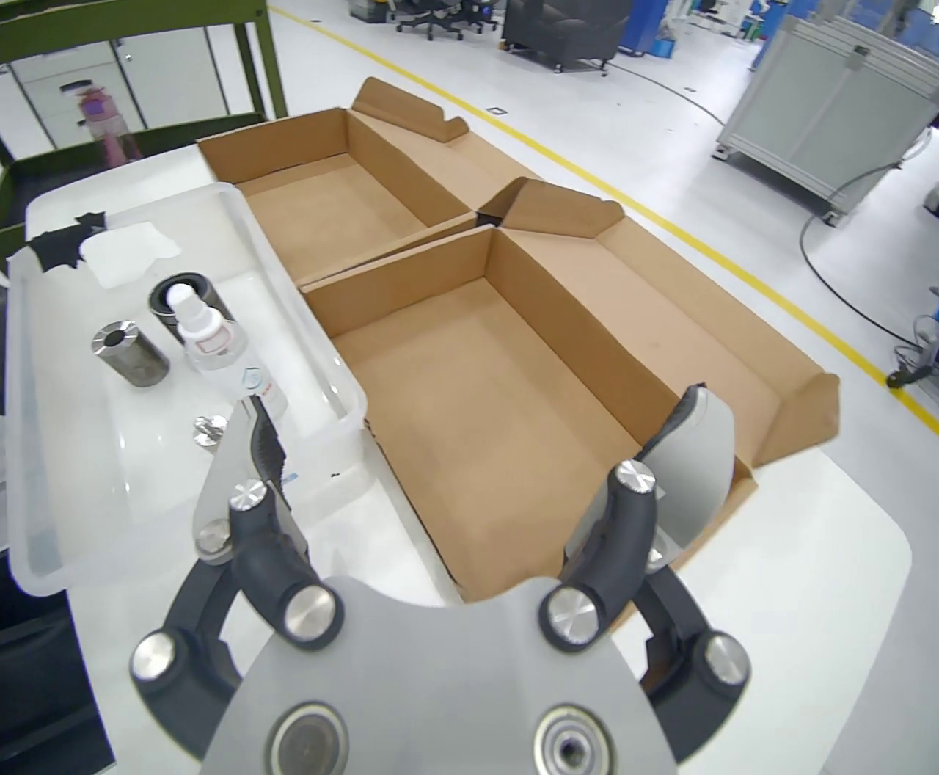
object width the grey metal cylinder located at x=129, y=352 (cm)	3.7
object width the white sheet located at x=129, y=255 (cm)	4.6
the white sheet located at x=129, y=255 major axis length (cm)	7.2
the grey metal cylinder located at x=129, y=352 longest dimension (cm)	6.3
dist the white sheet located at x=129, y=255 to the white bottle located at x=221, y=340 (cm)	20.7
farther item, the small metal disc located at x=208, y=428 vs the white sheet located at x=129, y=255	white sheet
